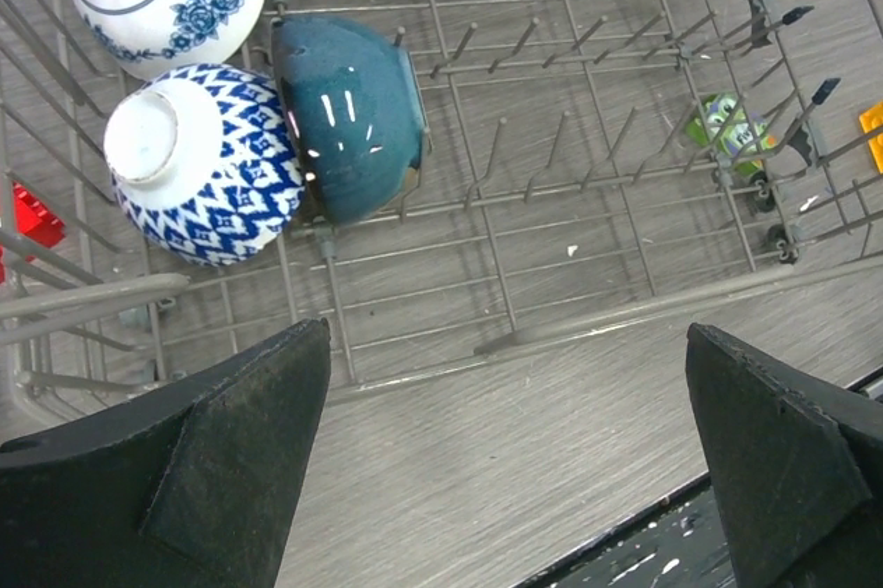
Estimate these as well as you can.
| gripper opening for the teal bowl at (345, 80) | 7 centimetres. |
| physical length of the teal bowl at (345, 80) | 11 centimetres. |
